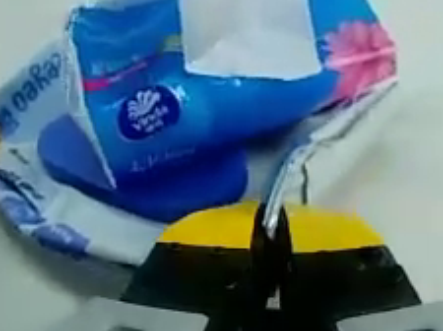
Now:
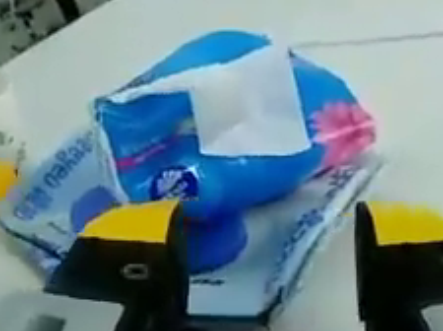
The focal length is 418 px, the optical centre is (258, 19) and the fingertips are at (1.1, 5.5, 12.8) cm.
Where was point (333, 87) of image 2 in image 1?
[352, 4]
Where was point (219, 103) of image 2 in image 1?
[212, 12]
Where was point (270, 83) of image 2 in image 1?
out of view
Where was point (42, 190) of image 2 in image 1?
[8, 111]
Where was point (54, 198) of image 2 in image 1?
[20, 122]
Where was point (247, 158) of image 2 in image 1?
[242, 80]
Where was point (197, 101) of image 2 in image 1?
[186, 9]
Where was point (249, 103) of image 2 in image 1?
[248, 15]
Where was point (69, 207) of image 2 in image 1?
[37, 136]
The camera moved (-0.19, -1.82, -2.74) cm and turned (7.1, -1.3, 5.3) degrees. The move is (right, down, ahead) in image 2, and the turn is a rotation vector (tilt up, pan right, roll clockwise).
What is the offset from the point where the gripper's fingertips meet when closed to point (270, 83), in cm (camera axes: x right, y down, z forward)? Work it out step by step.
In image 1: out of view, so can't triangulate
Depth ≈ 20.4 cm
Right of the camera = (x - centre x) * depth / focal length = (270 - 258) * 20.4 / 418 = 0.6 cm
Down from the camera = (y - centre y) * depth / focal length = (83 - 19) * 20.4 / 418 = 3.1 cm
From the fingertips = (right, down, depth) - fingertips = (0.6, 3.1, 20.4) - (1.1, 5.5, 12.8) = (-0.5, -2.4, 7.6) cm
Between the fingers? no
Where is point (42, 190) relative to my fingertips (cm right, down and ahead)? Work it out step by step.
In image 1: (8, 111)
Lens distortion: too large to triangulate
Depth ≈ 23.8 cm
Right of the camera ≈ -14.7 cm
Down from the camera ≈ 11.5 cm
From the fingertips = (right, down, depth) - fingertips = (-14.7, 11.5, 23.8) - (1.1, 5.5, 12.8) = (-15.8, 6.0, 11.0) cm
Between the fingers? no
